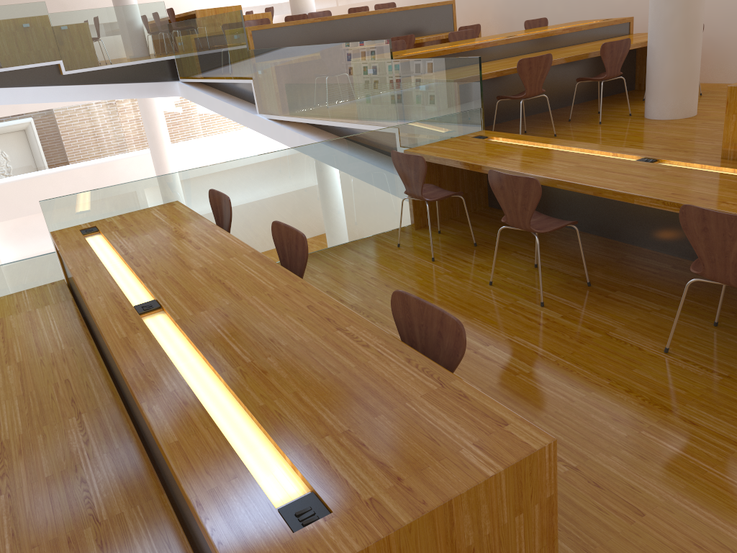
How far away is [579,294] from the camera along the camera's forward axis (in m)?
3.48

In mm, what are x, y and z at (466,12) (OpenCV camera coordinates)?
(1546, -4151, 10044)

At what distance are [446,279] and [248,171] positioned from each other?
1496 millimetres

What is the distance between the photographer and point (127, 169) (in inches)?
554

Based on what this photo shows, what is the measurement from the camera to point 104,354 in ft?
9.22

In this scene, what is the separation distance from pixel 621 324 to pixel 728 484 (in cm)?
114

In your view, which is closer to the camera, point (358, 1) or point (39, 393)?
point (39, 393)

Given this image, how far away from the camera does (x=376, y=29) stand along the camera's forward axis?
28.2 ft

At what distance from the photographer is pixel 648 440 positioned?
232cm

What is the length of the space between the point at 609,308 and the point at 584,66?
438cm

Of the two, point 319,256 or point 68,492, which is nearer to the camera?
point 68,492

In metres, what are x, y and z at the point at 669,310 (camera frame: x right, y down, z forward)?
(1.51, 0.17, 3.19)

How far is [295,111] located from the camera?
7284 millimetres

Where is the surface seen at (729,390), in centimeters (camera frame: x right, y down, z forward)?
(143, 45, 253)

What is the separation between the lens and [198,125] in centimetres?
1486

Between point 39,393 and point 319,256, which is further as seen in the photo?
point 319,256

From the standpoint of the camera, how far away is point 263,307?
2345 millimetres

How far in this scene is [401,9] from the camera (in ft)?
28.5

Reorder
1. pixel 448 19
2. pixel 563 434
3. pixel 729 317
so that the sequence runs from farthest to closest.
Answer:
pixel 448 19, pixel 729 317, pixel 563 434

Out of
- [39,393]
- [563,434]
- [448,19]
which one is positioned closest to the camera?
[563,434]

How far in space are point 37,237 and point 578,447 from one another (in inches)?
557

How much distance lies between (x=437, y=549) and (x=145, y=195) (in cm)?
324

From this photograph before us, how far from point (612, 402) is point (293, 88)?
560 centimetres
